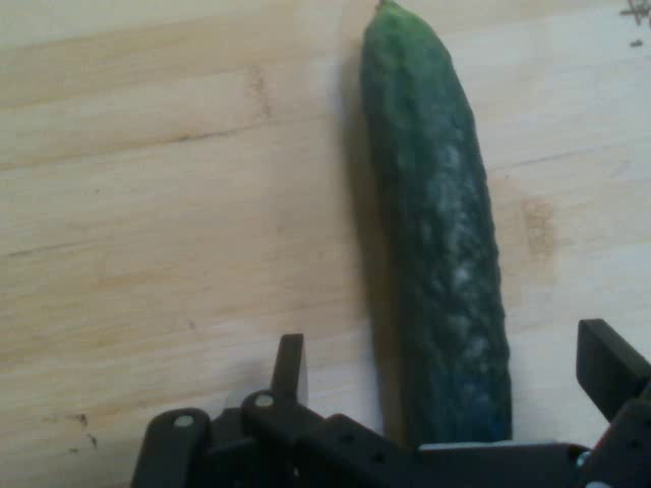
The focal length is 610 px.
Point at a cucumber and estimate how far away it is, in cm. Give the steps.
Location: (428, 167)
Endpoints: (385, 228), (492, 214)
Apparent size = sqrt((492 - 385)^2 + (228 - 214)^2) = 108 px
Real size ≈ 3.5 cm
Depth = focal length * real size / apparent size = 610 * 3.5 / 108 = 19.8 cm
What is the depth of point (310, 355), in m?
0.22
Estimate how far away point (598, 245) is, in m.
0.23
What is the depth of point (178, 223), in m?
0.22
